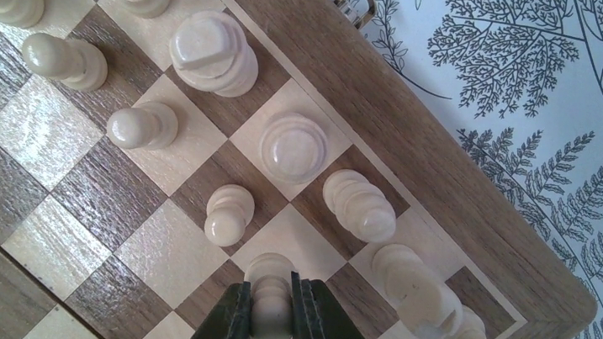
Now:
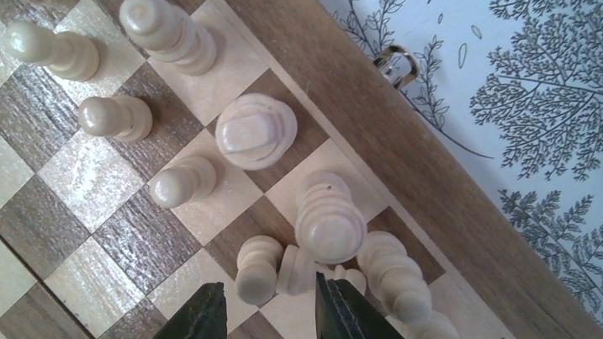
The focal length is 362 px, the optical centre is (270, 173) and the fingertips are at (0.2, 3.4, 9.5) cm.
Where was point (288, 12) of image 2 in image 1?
out of view
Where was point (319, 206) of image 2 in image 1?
[280, 125]
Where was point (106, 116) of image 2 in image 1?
[53, 53]
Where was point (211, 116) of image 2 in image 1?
[169, 61]
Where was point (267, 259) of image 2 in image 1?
[234, 202]
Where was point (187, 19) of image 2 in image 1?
out of view
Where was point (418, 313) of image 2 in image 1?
[382, 228]
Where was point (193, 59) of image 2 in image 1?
out of view
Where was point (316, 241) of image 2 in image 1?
[279, 157]
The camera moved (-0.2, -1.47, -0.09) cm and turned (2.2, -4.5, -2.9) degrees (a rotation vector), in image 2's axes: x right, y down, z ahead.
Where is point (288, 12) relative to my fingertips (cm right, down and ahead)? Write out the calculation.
Same point in image 1: out of view, so can't triangulate
Depth ≈ 11.7 cm
Right of the camera = (x - centre x) * depth / focal length = (288 - 270) * 11.7 / 362 = 0.6 cm
Down from the camera = (y - centre y) * depth / focal length = (12 - 173) * 11.7 / 362 = -5.2 cm
Offset = (right, down, depth) - fingertips = (0.6, -5.2, 11.7) - (0.2, 3.4, 9.5) = (0.4, -8.6, 2.2) cm
Would the fingertips close on that exact spot? no
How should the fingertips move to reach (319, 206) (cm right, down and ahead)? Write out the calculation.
Same point in image 1: (280, 125)
Lens distortion: small
Without the rotation = (280, 125) rotated by (-2.2, 4.5, 2.9) degrees = (311, 140)
Parallax in y = 140 - 206 = -66 px
Pixels from centre = 140 - 173 = -33 px
Depth = (focal length * move down - pixels from centre * move ahead) / parallax = (362 * (-1.47) - (-33) * (-0.09)) / (-66) = (-532.14 - 2.97) / (-66) = -535.11 / (-66) = 8.1 cm
Right of the camera = (x - centre x) * depth / focal length = (319 - 270) * 8.1 / 362 = 1.1 cm
Down from the camera = (y - centre y) * depth / focal length = (206 - 173) * 8.1 / 362 = 0.7 cm
Offset = (right, down, depth) - fingertips = (1.1, 0.7, 8.1) - (0.2, 3.4, 9.5) = (0.9, -2.7, -1.4) cm
Would the fingertips close on that exact spot? no
